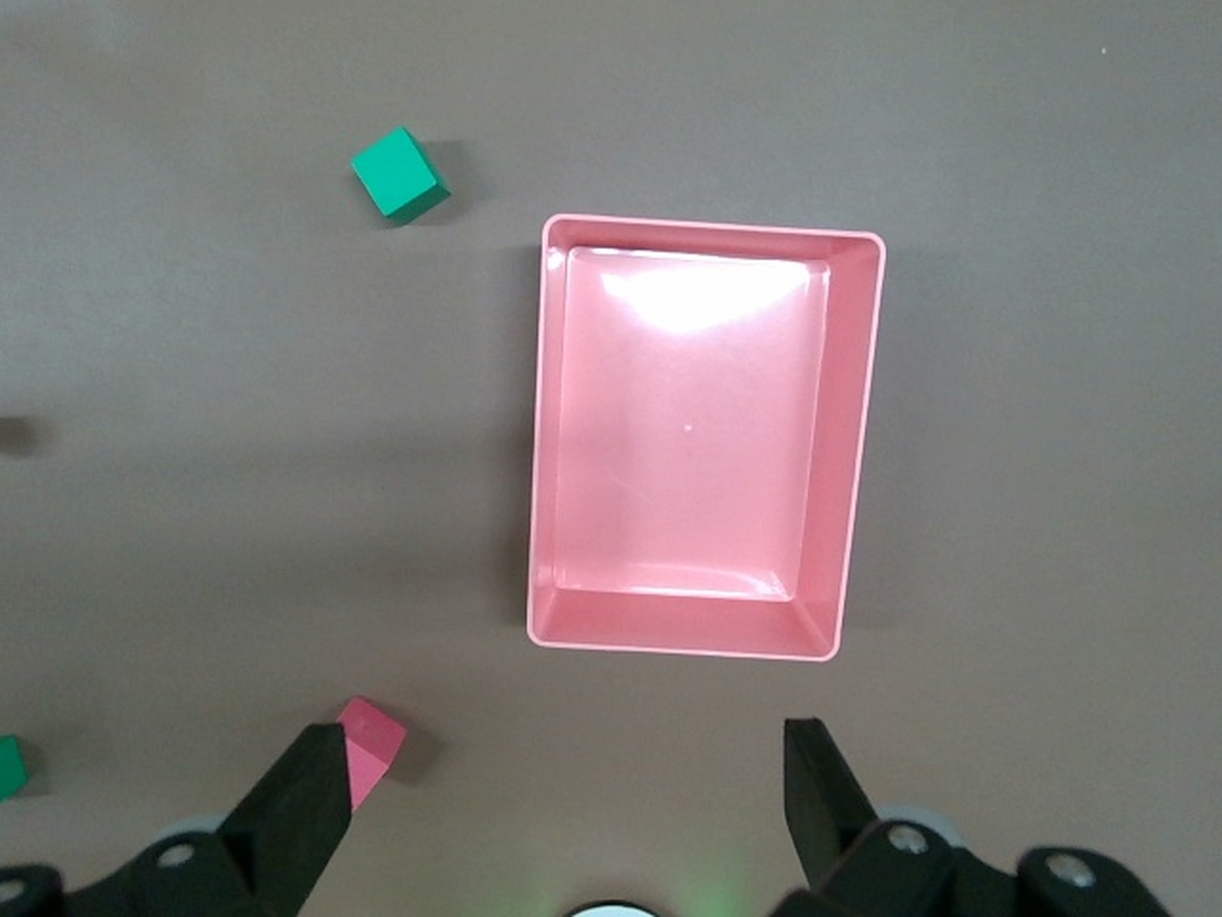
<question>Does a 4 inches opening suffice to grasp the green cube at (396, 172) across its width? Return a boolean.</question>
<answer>True</answer>
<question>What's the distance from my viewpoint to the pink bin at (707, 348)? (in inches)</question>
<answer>25 inches</answer>
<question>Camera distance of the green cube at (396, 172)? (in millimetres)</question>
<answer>557 millimetres</answer>
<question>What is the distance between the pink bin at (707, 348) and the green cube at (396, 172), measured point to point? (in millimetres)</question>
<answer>281 millimetres</answer>
